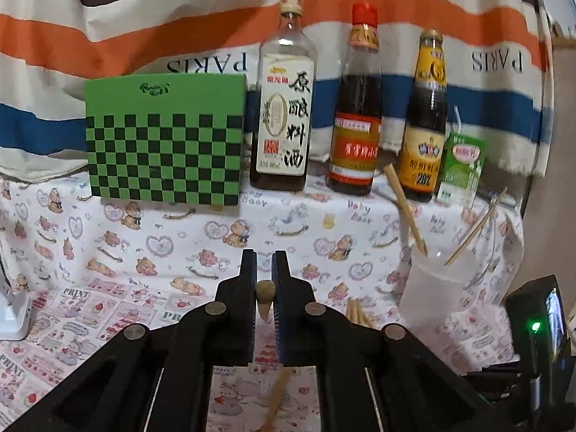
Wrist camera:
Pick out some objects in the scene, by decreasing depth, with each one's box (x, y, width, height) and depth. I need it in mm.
1. green drink carton: [437, 132, 48, 76]; 301 mm
2. clear glass bottle: [326, 3, 56, 193]; 299 mm
3. yellow labeled sauce bottle: [398, 29, 49, 173]; 298 mm
4. wooden stick: [383, 164, 45, 92]; 291 mm
5. white plastic cup: [399, 246, 80, 82]; 247 mm
6. green checkered box: [85, 74, 161, 131]; 239 mm

